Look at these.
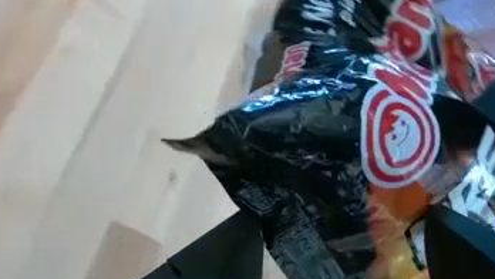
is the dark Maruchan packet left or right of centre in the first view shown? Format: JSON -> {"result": "right"}
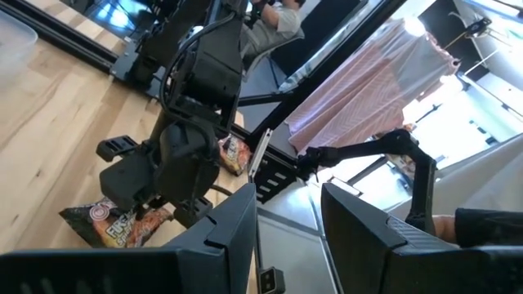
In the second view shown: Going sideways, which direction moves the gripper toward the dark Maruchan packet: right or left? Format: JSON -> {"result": "left"}
